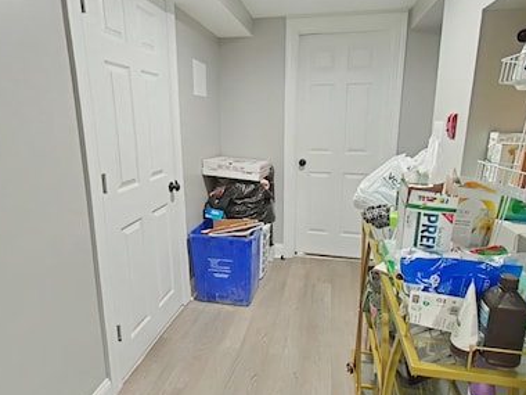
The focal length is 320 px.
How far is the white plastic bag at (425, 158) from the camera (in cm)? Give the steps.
Edges: (436, 121), (430, 184)
Actual span ≈ 34.2 cm
Apparent span = √((436 − 430)² + (184 − 121)²) = 63 px
Depth = focal length × actual span / apparent span = 320 × 34.2 / 63 = 173.7 cm
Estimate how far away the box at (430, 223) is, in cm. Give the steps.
Edges: (431, 187), (423, 250)
Actual span ≈ 18.4 cm
Apparent span = √((431 − 423)² + (250 − 187)²) = 64 px
Depth = focal length × actual span / apparent span = 320 × 18.4 / 64 = 92.0 cm
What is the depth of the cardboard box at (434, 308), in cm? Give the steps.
Edges: (406, 306), (458, 315)
Actual span ≈ 11.9 cm
Apparent span = √((458 − 406)² + (315 − 306)²) = 53 px
Depth = focal length × actual span / apparent span = 320 × 11.9 / 53 = 71.8 cm
